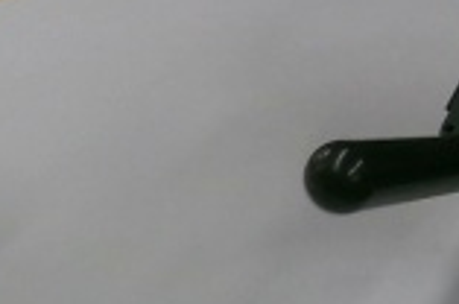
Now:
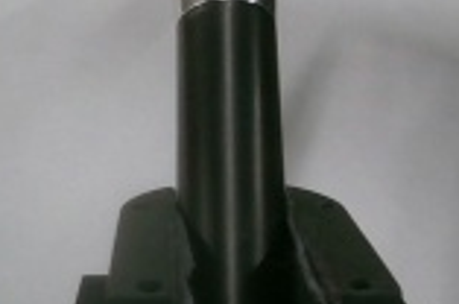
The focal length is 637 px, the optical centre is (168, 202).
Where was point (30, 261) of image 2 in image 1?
out of view
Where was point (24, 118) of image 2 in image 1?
[202, 202]
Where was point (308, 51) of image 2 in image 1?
out of view
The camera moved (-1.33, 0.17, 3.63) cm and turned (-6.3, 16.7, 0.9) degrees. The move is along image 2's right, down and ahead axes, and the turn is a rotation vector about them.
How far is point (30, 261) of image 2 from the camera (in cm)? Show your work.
Match in image 1: out of view, so can't triangulate
Depth ≈ 20.4 cm
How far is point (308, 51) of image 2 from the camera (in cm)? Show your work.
Match in image 1: out of view, so can't triangulate
Depth ≈ 33.9 cm
